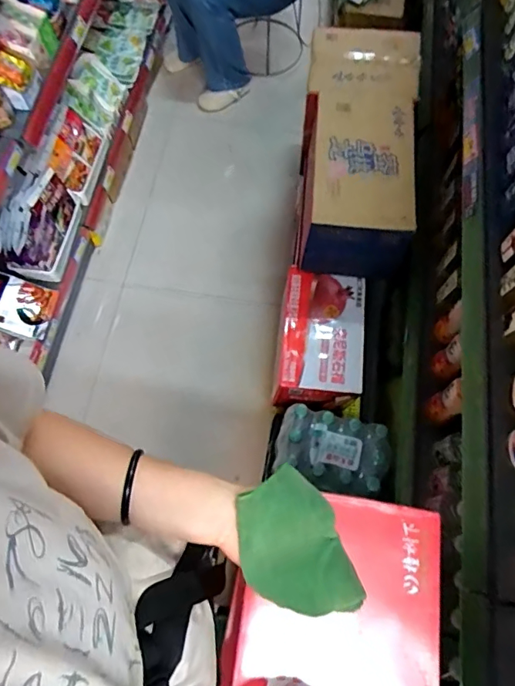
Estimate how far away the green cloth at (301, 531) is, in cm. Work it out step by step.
Edge pixels: (284, 464), (342, 612)
True size: about 15.4 cm
Size in the image = sqrt((342 - 284)^2 + (612 - 464)^2) = 159 px
Focal length: about 470 px
Depth = focal length * true size / size in the image = 470 * 15.4 / 159 = 45.5 cm
